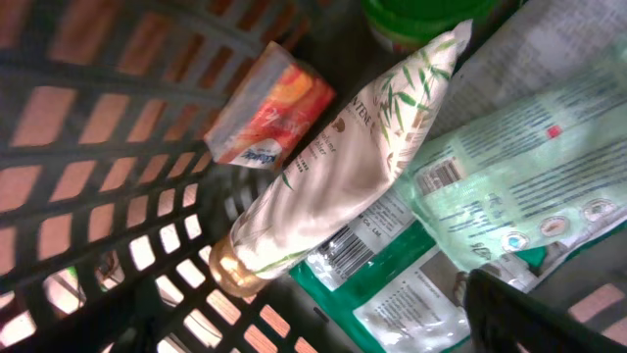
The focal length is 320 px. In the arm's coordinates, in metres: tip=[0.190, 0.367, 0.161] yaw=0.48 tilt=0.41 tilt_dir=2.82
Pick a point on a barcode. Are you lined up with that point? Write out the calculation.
Barcode: at (345, 251)
Spot straight below the gripper: (356, 215)
Gap right in the picture: about -0.014 m
Gap up in the picture: about -0.039 m
Picture right, in the arm's axes = (cos(yaw), sin(yaw)) = (cos(0.48), sin(0.48)) = (0.887, 0.462)
Picture up, in the arm's axes = (-sin(yaw), cos(yaw)) = (-0.462, 0.887)
Move = gap right * picture right + gap up * picture up = -0.014 * (0.887, 0.462) + (-0.039) * (-0.462, 0.887) = (0.006, -0.041) m
Goal = tip + move = (0.190, 0.367) + (0.006, -0.041) = (0.196, 0.326) m
Distance to move = sqrt(0.006^2 + (-0.041)^2) = 0.041 m
Lined up (within 0.02 m)? 0.041 >= 0.02, so no
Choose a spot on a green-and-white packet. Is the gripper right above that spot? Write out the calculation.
Green-and-white packet: at (512, 184)
Spot straight below the gripper: (356, 215)
Gap right in the picture: about 0.078 m
Gap up in the picture: about 0.019 m
Picture right, in the arm's axes = (cos(yaw), sin(yaw)) = (cos(0.48), sin(0.48)) = (0.887, 0.462)
Picture up, in the arm's axes = (-sin(yaw), cos(yaw)) = (-0.462, 0.887)
Move = gap right * picture right + gap up * picture up = 0.078 * (0.887, 0.462) + 0.019 * (-0.462, 0.887) = (0.060, 0.053) m
Goal = tip + move = (0.190, 0.367) + (0.060, 0.053) = (0.250, 0.420) m
Distance to move = sqrt(0.060^2 + 0.053^2) = 0.080 m
Lined up (within 0.02 m)? 0.080 >= 0.02, so no
